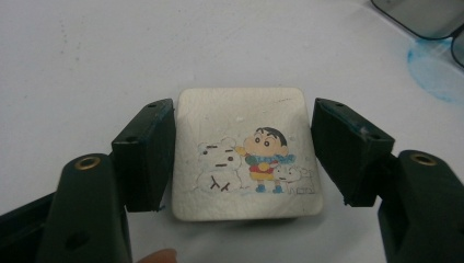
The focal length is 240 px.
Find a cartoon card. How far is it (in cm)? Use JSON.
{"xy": [246, 176], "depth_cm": 8.6}
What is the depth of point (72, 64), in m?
0.128
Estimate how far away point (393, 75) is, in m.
0.136
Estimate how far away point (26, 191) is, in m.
0.098
